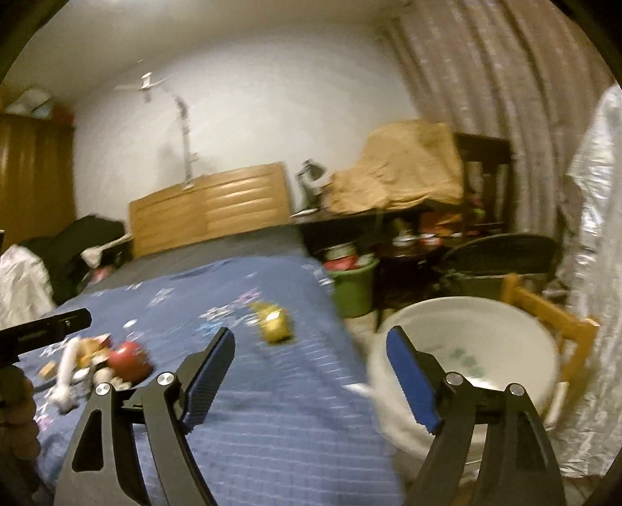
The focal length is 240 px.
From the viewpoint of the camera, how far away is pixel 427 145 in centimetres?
130.0

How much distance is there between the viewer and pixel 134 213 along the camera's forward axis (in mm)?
1774

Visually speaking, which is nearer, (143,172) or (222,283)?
(222,283)

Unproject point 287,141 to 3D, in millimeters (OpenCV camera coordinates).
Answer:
(-202, -952, 1886)

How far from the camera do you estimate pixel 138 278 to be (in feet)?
3.450

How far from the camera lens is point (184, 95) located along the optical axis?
1.648 m

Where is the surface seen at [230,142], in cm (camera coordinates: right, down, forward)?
(-68.4, -94.8, 182.6)

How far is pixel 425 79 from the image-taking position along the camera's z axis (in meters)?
1.368

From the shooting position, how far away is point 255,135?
6.038 feet

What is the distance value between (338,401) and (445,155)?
5.109 ft

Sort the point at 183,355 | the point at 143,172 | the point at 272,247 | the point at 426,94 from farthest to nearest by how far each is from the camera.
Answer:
the point at 143,172 > the point at 426,94 > the point at 272,247 > the point at 183,355

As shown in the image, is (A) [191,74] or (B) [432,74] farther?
(A) [191,74]

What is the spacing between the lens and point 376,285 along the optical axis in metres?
1.317

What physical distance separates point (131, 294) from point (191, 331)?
0.592 meters

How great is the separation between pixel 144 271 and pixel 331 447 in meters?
1.439

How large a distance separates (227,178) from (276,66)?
1.181 metres

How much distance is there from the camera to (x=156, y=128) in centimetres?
167.7

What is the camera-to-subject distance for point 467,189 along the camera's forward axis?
91.2 centimetres

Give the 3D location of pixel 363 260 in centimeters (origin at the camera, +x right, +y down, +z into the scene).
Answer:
(30.4, 4.0, 136.0)

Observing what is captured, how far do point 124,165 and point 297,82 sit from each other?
1803 millimetres

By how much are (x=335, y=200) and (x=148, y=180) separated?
1.688 m

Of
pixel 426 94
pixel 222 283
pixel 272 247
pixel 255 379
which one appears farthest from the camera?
pixel 426 94

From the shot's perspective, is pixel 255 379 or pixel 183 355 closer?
pixel 255 379
